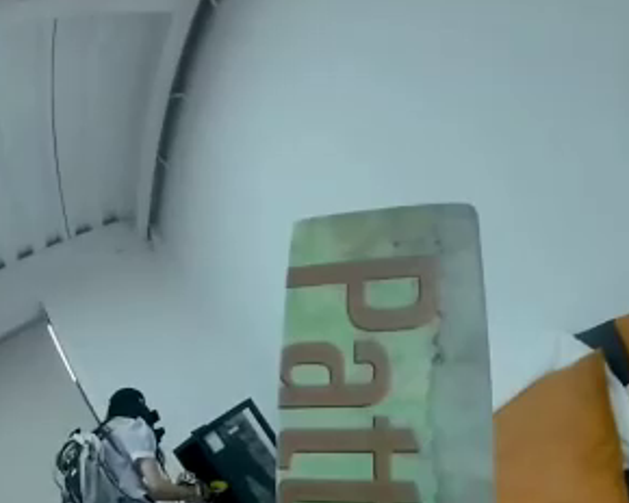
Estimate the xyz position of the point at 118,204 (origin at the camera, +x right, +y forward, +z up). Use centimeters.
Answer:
(-166.8, 288.6, 46.7)

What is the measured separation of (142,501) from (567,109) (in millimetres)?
1997

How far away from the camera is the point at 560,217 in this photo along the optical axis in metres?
0.710

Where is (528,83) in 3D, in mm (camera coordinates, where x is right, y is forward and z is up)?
(491, 731, 463)

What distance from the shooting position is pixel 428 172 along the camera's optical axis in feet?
3.274

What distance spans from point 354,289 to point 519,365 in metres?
0.882

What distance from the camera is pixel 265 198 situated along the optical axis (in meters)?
1.670

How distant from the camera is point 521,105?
2.469 ft

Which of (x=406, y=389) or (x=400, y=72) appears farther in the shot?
(x=400, y=72)

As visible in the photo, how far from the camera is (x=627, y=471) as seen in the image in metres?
0.379

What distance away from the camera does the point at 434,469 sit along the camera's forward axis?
0.157 feet

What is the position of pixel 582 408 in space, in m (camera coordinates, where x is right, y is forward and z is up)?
(0.571, 0.494, -0.306)

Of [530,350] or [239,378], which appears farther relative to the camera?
[239,378]

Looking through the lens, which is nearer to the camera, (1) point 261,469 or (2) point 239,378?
(1) point 261,469

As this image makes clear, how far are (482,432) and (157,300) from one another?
9.853 ft

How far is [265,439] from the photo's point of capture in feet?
5.664

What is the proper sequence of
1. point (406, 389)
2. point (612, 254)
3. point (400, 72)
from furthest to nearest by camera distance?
1. point (400, 72)
2. point (612, 254)
3. point (406, 389)

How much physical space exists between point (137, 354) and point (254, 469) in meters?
1.367

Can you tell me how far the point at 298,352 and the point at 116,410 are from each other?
2025mm

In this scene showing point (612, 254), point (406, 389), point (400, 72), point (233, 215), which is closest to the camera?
point (406, 389)

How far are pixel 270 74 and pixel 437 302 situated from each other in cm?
160.8

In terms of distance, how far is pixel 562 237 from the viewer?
0.709 metres

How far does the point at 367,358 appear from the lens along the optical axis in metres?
0.062
